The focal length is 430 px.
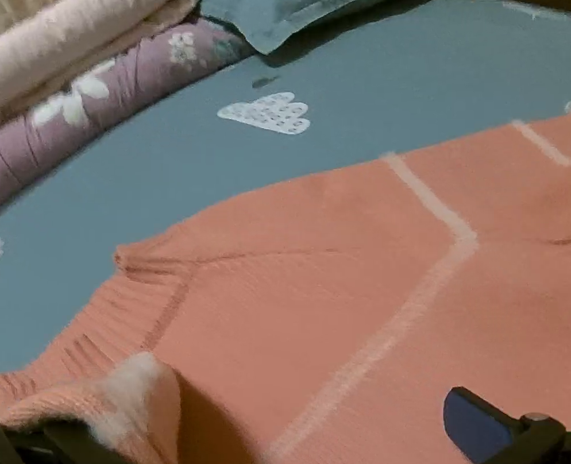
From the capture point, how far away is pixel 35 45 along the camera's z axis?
48.0 cm

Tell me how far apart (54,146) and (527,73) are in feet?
1.893

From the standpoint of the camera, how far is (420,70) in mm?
413

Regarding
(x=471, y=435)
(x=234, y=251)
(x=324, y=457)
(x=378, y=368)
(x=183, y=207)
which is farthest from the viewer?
(x=183, y=207)

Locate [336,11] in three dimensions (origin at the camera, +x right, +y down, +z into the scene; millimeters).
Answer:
(69, -328, 569)

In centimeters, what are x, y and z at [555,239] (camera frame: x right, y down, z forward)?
(12.9, 0.0, 17.6)

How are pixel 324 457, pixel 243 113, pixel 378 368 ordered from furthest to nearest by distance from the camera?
pixel 243 113, pixel 378 368, pixel 324 457

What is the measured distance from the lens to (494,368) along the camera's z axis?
143 mm

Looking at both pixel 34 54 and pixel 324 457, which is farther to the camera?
pixel 34 54

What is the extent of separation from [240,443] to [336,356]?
2.07 inches

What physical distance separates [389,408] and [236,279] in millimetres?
108

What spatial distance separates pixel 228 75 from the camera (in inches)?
22.66

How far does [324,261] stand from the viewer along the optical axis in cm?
21.5

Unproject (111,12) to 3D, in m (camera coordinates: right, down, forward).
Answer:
(-0.253, -0.327, 0.530)

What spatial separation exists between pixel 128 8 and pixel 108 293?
0.494 metres

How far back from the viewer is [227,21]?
23.59 inches

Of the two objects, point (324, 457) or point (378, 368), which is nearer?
point (324, 457)

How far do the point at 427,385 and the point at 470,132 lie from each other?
21.6 centimetres

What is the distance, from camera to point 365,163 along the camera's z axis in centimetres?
28.0

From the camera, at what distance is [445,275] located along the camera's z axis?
0.181 meters

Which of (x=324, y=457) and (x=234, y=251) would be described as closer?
(x=324, y=457)

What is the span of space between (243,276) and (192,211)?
4.21 inches

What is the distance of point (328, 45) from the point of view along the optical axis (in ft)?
1.829
